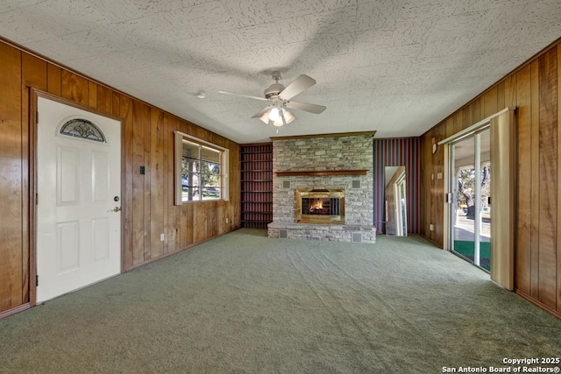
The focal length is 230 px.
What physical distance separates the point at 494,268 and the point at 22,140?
528cm

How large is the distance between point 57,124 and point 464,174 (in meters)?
6.02

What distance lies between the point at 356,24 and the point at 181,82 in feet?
6.89

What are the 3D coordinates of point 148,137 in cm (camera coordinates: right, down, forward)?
(-208, -77, 364)

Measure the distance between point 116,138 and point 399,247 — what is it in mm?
5092

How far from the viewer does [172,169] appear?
4.14m

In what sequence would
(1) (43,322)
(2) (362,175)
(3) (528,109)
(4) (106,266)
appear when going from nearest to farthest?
(1) (43,322), (3) (528,109), (4) (106,266), (2) (362,175)

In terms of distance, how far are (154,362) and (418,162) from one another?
6354mm

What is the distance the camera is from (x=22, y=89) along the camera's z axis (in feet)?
7.22

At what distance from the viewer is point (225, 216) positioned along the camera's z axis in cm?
604

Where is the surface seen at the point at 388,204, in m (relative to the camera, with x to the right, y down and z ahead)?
(2.78, 0.45, 5.93)

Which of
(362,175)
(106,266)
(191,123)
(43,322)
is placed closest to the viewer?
(43,322)

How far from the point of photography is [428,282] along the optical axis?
9.36ft

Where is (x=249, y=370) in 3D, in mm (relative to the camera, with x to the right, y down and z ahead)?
(-202, 1192, 1495)

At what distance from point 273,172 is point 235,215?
174cm

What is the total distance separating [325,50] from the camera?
7.13ft

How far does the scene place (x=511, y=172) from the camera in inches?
102

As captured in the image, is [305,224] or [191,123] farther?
[305,224]

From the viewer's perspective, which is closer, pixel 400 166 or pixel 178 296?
pixel 178 296

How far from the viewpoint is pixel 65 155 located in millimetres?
2527

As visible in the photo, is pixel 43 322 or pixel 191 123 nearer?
pixel 43 322

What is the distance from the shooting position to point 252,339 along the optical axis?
1799 mm

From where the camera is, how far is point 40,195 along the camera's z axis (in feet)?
7.65
